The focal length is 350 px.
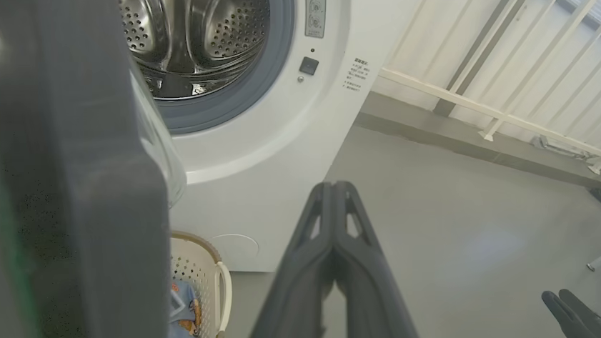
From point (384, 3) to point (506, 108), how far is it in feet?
4.643

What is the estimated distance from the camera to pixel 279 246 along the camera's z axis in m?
0.665

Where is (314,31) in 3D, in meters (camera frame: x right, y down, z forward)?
(0.017, -0.169, 0.421)

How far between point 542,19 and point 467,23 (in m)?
0.310

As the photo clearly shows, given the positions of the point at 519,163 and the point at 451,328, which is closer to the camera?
the point at 451,328

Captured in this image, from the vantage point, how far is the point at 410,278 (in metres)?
0.870

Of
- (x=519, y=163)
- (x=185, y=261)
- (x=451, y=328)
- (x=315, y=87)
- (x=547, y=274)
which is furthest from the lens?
(x=519, y=163)

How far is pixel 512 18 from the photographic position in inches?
51.32

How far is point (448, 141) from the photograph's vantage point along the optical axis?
1541 millimetres

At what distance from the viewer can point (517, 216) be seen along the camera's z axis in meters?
1.284

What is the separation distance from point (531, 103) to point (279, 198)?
1.508 metres

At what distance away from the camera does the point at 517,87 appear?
4.812 feet

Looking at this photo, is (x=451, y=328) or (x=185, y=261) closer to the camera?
(x=185, y=261)

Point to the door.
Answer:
[28, 165]

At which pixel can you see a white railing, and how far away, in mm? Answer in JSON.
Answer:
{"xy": [529, 58], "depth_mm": 1401}

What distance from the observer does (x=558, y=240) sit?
4.111ft

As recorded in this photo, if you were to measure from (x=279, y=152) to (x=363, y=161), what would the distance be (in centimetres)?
73.9

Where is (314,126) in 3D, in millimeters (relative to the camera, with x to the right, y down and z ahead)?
(20, -60, 498)

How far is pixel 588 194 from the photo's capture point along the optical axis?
1.702 metres
